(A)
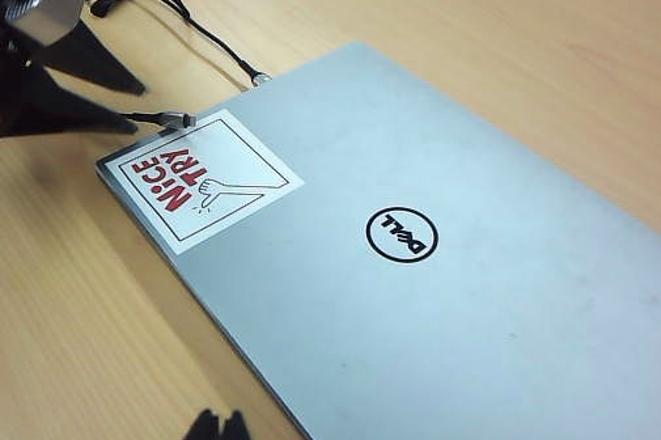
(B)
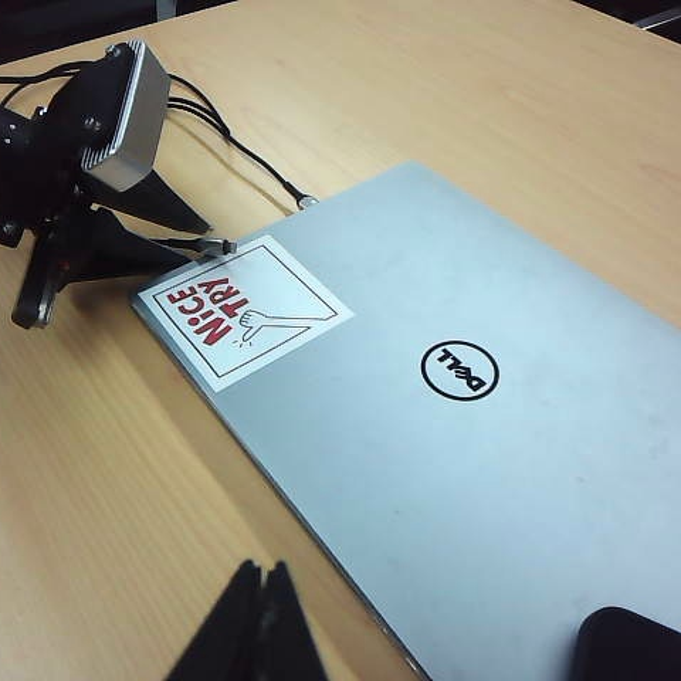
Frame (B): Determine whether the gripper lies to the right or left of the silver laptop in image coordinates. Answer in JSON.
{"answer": "left"}
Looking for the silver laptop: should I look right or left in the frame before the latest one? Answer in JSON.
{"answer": "right"}
